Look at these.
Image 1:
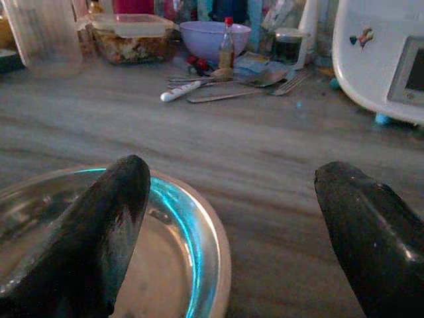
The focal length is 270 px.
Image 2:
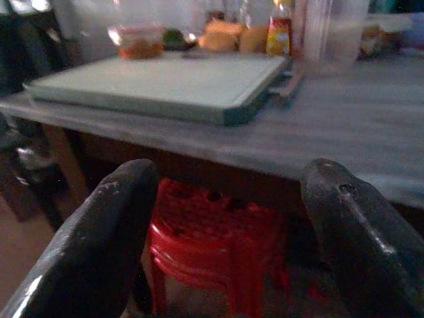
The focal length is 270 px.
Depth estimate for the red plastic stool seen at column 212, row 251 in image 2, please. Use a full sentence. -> Looking through the camera, the red plastic stool seen at column 212, row 251 in image 2 is about 0.505 m away.
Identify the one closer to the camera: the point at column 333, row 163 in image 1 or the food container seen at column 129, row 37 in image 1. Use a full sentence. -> Of the point at column 333, row 163 in image 1 and the food container seen at column 129, row 37 in image 1, the camera is closer to the point at column 333, row 163 in image 1.
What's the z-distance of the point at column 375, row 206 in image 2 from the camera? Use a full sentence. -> The point at column 375, row 206 in image 2 is at a depth of 0.066 m.
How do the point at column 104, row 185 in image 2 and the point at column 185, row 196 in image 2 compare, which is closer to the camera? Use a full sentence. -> From the camera's viewpoint, the closer of the point at column 104, row 185 in image 2 and the point at column 185, row 196 in image 2 is the point at column 104, row 185 in image 2.
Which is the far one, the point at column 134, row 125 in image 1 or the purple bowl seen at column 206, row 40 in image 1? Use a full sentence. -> Between the point at column 134, row 125 in image 1 and the purple bowl seen at column 206, row 40 in image 1, the greater distance from the camera belongs to the purple bowl seen at column 206, row 40 in image 1.
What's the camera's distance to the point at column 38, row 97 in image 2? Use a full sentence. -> The camera sees the point at column 38, row 97 in image 2 at a depth of 0.418 m.
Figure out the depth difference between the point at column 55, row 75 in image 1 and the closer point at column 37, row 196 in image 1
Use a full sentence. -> From the camera, the point at column 55, row 75 in image 1 is more distant than the point at column 37, row 196 in image 1 by 0.240 m.
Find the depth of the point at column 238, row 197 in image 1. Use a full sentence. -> Looking through the camera, the point at column 238, row 197 in image 1 is about 0.195 m away.
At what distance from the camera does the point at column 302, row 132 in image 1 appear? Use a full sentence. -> The z-distance from the camera to the point at column 302, row 132 in image 1 is 0.289 m.
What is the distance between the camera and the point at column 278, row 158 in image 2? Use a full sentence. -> The range from the camera to the point at column 278, row 158 in image 2 is 0.249 m.
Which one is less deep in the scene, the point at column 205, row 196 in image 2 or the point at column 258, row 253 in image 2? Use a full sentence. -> Comparing the point at column 205, row 196 in image 2 and the point at column 258, row 253 in image 2, the smaller distance from the camera belongs to the point at column 258, row 253 in image 2.
